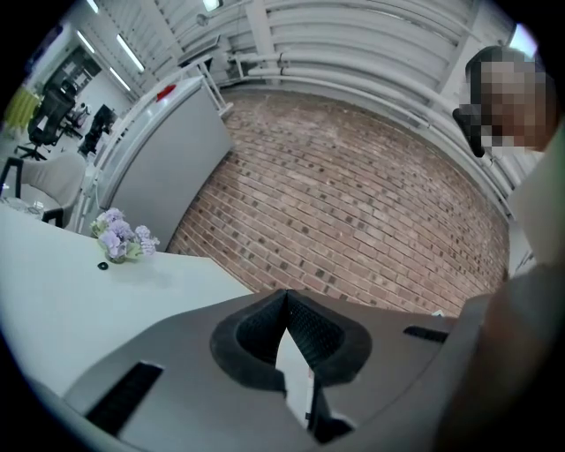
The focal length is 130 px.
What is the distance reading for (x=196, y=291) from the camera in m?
0.344

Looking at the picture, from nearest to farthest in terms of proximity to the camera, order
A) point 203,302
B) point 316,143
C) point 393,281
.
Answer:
point 203,302, point 393,281, point 316,143

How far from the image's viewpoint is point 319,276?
691 millimetres

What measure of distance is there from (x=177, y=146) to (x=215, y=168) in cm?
42.3

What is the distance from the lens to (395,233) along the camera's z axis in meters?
0.682

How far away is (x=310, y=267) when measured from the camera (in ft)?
2.332

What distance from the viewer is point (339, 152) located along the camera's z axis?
0.872 meters

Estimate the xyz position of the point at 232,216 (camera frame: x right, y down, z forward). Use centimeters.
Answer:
(-34.9, -4.7, 85.3)

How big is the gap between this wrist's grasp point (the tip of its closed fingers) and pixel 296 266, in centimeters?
64.1

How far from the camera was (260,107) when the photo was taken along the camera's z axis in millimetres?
1153

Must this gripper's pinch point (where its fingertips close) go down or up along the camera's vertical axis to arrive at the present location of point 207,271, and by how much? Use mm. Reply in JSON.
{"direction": "down", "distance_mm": 151}

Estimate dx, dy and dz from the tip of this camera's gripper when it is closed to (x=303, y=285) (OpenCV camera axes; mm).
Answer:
(90, 285, 580)

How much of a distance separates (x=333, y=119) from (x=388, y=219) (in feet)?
3.142

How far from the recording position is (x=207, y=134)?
69.6 cm

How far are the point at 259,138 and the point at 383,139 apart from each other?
1.043m

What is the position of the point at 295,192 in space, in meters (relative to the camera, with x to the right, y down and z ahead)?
(0.064, -0.202, 0.836)

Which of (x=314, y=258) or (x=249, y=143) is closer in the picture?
(x=314, y=258)

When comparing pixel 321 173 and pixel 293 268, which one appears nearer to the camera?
pixel 293 268

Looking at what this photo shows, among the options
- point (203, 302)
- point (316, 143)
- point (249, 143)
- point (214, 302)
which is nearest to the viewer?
point (203, 302)

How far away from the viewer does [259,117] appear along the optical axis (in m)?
1.097

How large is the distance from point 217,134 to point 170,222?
68.5 centimetres

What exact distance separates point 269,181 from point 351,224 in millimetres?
593

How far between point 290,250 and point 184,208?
79.0 centimetres

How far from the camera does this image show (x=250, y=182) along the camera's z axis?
903 mm

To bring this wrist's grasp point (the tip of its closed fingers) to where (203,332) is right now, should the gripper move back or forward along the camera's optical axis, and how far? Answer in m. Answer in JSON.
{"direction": "back", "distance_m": 0.060}

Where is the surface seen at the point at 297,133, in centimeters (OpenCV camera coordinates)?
(10.3, -73.3, 96.8)

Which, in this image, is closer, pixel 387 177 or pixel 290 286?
pixel 290 286
